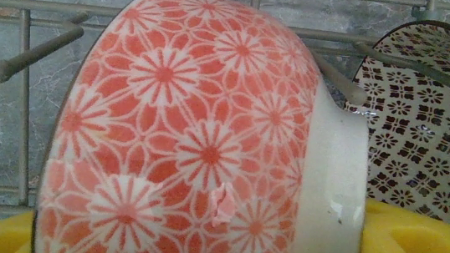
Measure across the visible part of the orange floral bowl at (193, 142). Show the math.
Actual size: about 6.5 cm
Edge pixels: (53, 138), (367, 138)
Size in pixels = 367 - 53 = 314 px
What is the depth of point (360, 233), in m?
0.069
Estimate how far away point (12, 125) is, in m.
0.196
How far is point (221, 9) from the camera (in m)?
0.081
